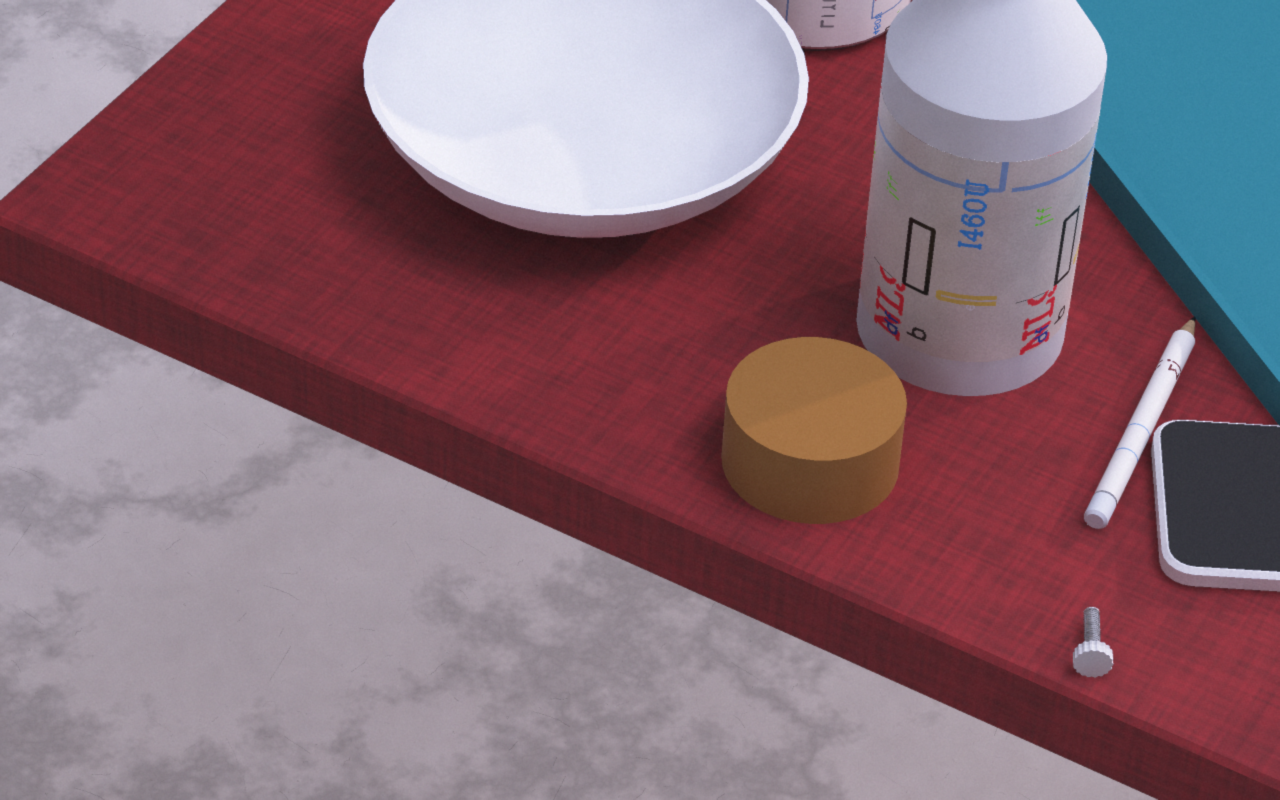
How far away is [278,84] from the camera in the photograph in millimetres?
1355

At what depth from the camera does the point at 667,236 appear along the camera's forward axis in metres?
1.304

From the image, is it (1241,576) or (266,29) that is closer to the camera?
(1241,576)

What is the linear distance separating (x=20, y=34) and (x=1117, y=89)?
116.8 centimetres

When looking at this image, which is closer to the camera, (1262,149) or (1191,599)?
(1191,599)

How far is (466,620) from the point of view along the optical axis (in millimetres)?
2041

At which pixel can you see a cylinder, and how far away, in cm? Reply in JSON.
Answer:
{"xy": [813, 430], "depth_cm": 119.7}

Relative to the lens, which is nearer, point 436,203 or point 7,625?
point 436,203

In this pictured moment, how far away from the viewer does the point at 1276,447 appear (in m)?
1.228

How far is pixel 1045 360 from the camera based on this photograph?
4.123 feet

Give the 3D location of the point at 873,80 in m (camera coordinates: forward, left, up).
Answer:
(1.370, -0.083, 0.113)

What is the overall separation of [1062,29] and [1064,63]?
0.034ft

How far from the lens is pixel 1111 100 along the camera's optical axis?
136.2 centimetres

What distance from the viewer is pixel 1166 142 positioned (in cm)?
134.6

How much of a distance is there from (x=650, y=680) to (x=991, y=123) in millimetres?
877

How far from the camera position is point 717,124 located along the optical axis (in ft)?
4.383

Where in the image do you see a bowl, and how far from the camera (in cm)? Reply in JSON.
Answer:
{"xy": [586, 105], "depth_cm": 134.7}

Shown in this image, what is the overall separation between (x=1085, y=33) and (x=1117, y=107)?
0.176 m

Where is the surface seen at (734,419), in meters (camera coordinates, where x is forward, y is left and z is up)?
(1.199, -0.029, -0.006)
